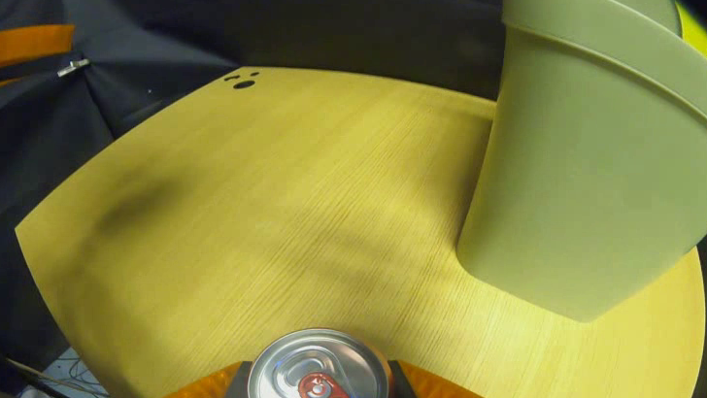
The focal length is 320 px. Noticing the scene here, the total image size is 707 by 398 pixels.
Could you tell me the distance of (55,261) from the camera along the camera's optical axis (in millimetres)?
293

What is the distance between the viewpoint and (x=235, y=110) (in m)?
0.58

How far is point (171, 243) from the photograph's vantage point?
1.028ft

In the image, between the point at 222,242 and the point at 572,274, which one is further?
the point at 222,242

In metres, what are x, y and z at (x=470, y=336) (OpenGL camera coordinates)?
(0.101, -0.124, -0.223)

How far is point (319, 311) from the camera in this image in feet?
0.81

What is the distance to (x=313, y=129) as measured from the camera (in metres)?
0.49

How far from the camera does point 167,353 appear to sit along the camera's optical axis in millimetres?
209

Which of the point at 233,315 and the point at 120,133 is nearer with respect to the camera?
the point at 233,315

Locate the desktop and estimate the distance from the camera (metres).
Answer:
(279,200), 0.360 metres

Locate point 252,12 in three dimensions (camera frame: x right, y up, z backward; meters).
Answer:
(-0.209, 0.500, -0.568)

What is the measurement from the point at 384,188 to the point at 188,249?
0.24 meters

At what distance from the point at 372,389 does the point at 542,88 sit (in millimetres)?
180

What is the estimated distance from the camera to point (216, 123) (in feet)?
1.78

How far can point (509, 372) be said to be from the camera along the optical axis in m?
0.19

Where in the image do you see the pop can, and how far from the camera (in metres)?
(319, 386), 0.090 metres

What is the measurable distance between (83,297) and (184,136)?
379 mm

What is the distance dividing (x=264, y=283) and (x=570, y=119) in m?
0.28

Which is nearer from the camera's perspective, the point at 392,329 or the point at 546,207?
the point at 546,207
